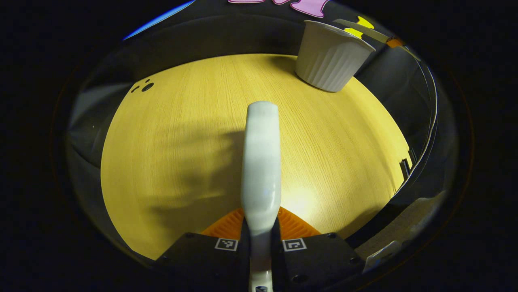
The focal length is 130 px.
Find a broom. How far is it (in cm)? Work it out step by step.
Position in the image: (261, 162)
Endpoints: (240, 196), (281, 196)
Apparent size = 281 − 240 = 41 px
Physical size ≈ 3.2 cm
Depth = focal length × physical size / apparent size = 130 × 3.2 / 41 = 10.1 cm
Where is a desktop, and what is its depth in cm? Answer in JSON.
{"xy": [182, 133], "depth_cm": 20.5}
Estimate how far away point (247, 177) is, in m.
0.101
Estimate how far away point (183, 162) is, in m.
0.186
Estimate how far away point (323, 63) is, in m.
0.221
